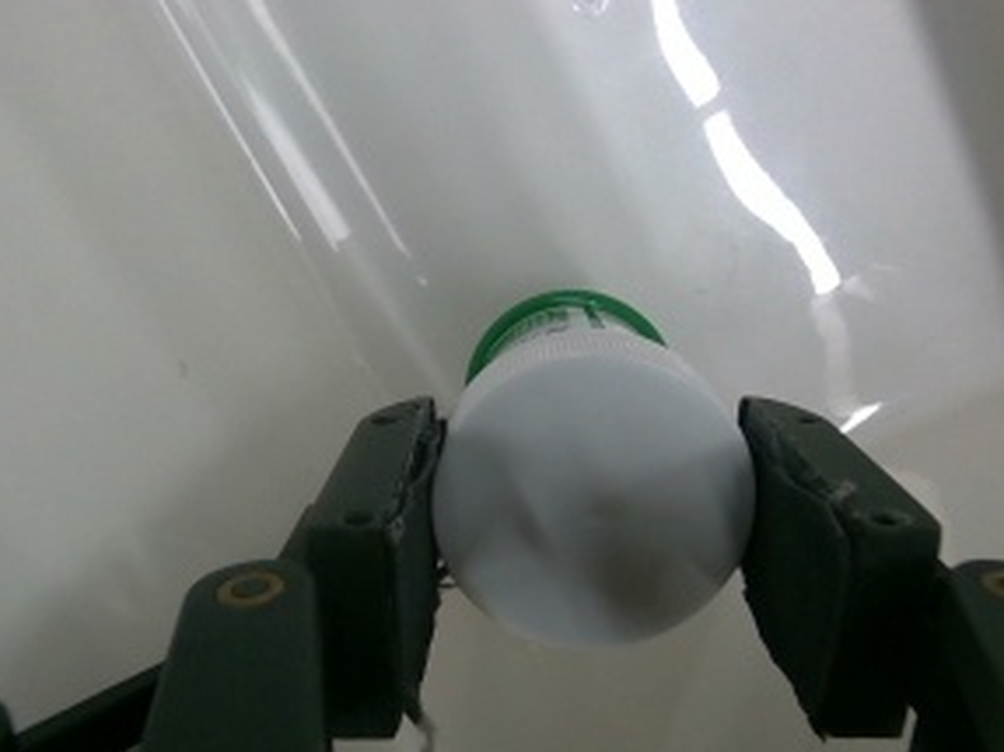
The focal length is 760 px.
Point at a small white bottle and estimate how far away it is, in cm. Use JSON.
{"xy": [592, 498], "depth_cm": 9.0}
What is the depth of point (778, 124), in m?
0.152
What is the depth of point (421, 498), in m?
0.085
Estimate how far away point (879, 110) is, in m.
0.151
